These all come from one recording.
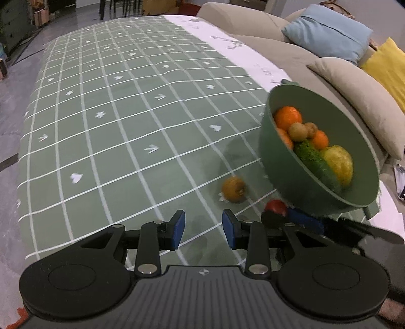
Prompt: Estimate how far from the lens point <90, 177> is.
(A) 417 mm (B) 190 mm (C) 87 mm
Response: (B) 190 mm

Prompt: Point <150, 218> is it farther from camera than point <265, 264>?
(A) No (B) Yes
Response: (B) Yes

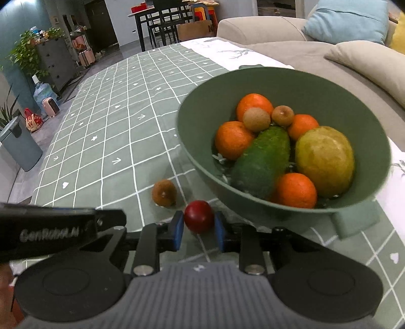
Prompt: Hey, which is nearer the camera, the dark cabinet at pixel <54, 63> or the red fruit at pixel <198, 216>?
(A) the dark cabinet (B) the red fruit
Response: (B) the red fruit

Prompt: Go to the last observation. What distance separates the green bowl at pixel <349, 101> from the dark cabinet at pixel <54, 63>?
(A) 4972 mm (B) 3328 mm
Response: (B) 3328 mm

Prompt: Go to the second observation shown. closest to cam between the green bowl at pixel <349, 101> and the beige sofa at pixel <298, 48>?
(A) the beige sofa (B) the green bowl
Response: (B) the green bowl

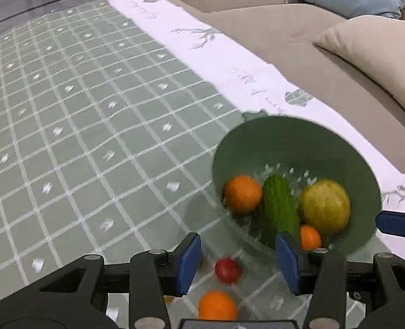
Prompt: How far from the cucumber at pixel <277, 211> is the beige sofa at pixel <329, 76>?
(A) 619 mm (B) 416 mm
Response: (B) 416 mm

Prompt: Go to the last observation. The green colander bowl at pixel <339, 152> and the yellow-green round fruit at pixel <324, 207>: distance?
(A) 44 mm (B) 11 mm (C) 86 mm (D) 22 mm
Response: (C) 86 mm

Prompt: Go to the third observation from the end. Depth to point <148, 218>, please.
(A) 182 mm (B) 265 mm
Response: (A) 182 mm

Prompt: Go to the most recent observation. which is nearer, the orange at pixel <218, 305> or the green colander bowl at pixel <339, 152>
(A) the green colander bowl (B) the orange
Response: (B) the orange

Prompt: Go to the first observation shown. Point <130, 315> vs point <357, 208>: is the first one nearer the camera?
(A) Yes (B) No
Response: (A) Yes

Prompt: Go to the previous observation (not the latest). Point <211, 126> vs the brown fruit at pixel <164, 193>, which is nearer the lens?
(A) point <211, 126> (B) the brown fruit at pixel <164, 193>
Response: (B) the brown fruit at pixel <164, 193>

